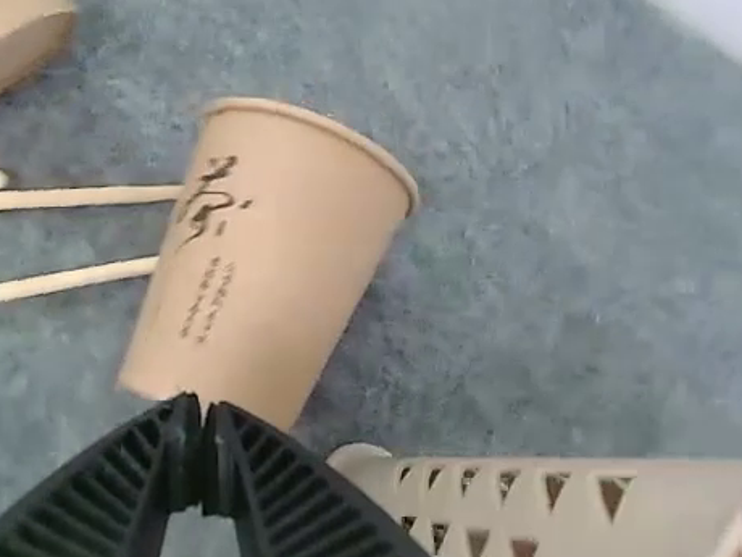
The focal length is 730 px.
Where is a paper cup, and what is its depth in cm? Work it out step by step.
Position in the image: (266, 255)
Endpoints: (164, 233), (358, 299)
Span in pixels = √((358 - 164)² + (299 - 233)²) = 205 px
Actual span ≈ 6.0 cm
Distance = focal length × actual span / span in pixels = 730 × 6.0 / 205 = 21.4 cm
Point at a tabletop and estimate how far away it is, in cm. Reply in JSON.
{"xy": [573, 233], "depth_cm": 31.1}
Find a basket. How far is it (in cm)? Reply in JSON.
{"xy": [508, 530], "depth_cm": 15.2}
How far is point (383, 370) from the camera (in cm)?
26.8
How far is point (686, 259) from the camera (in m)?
0.331
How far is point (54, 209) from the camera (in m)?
0.239
